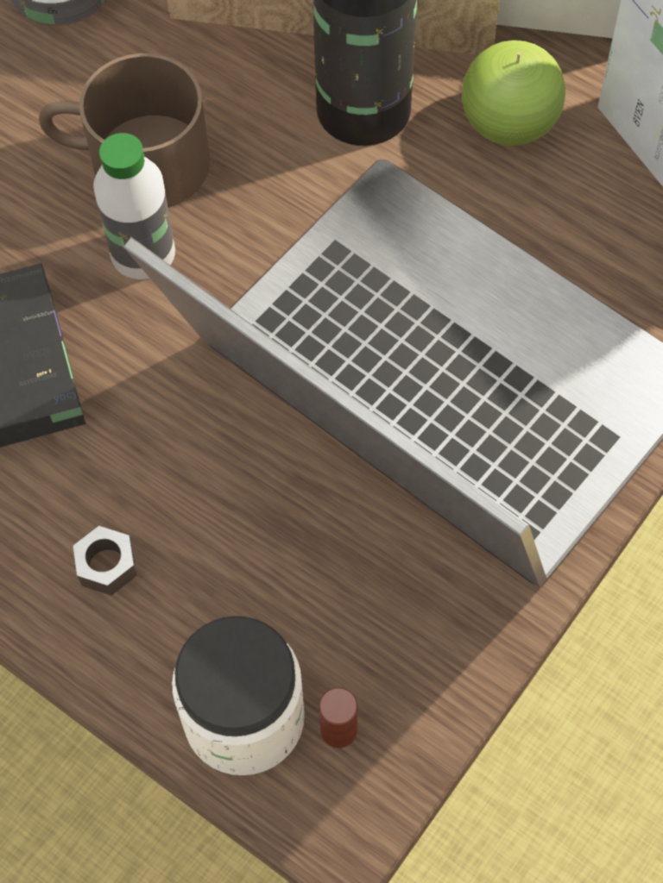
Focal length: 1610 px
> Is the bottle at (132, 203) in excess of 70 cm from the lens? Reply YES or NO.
YES.
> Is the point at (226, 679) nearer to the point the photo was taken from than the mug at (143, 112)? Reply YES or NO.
YES.
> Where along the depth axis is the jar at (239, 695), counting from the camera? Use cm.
97.0 cm.
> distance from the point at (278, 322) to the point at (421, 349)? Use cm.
10.8 cm.
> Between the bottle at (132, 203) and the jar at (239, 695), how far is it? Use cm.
37.0 cm.
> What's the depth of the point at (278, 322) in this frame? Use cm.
118.4 cm.
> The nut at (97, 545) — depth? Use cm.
110.8 cm.
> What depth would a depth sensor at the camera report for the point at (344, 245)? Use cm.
121.4 cm.
